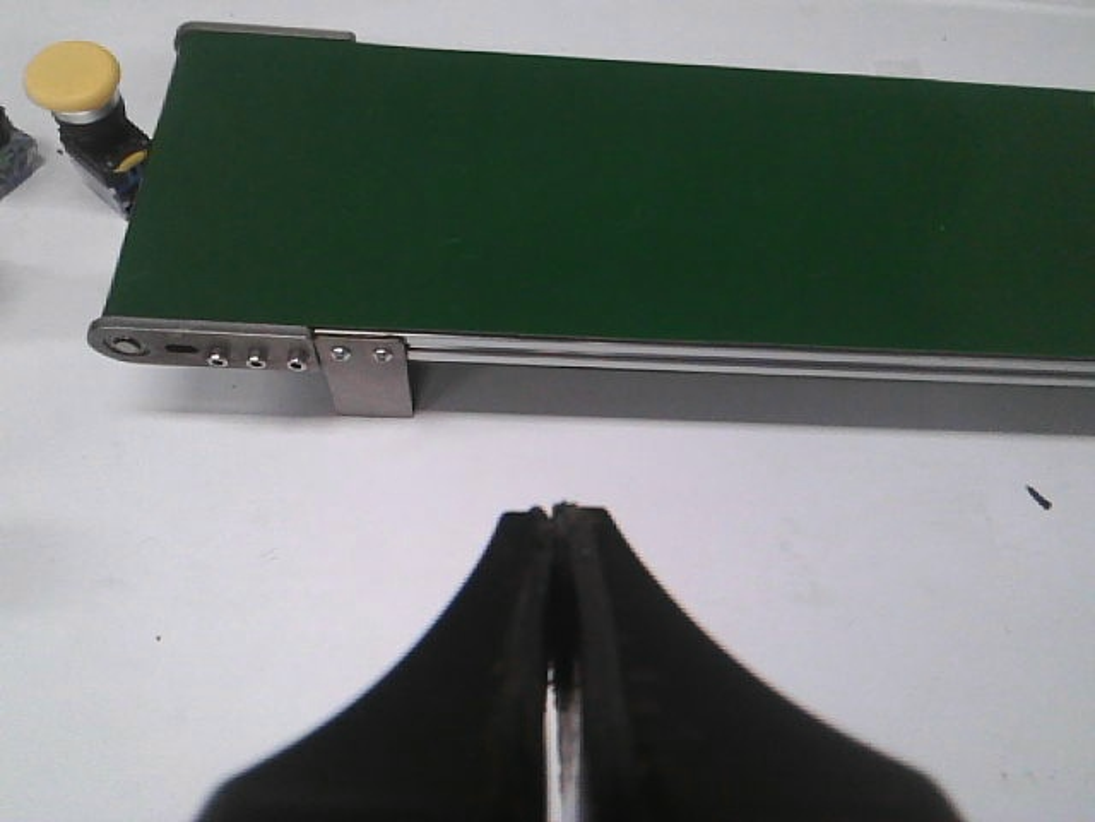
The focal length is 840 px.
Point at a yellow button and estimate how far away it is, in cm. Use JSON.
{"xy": [74, 76], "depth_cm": 35.2}
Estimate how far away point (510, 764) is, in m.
0.063
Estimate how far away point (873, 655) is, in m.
0.343
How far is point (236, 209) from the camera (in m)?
0.336
